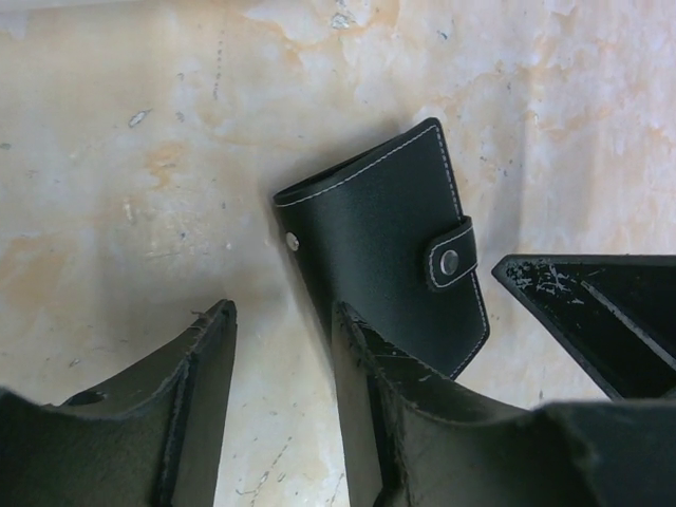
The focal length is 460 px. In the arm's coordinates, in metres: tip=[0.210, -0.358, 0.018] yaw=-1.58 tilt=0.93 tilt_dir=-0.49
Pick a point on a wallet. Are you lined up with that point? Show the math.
Wallet: at (378, 229)
Spot straight below the gripper: (258, 305)
Gap right in the picture ≈ 0.039 m
Gap up in the picture ≈ 0.026 m
Picture right, in the arm's axes = (cos(yaw), sin(yaw)) = (cos(-1.58), sin(-1.58)) = (-0.009, -1.000)
Picture up, in the arm's axes = (-sin(yaw), cos(yaw)) = (1.000, -0.009)
Move = gap right · picture right + gap up · picture up = 0.039 · (-0.009, -1.000) + 0.026 · (1.000, -0.009) = (0.026, -0.039) m
Target = tip + move = (0.210, -0.358) + (0.026, -0.039) = (0.236, -0.397) m
Length of the move = √(0.026² + (-0.039)²) = 0.047 m
Lined up (within 0.02 m)? 0.047 ≥ 0.02, so no
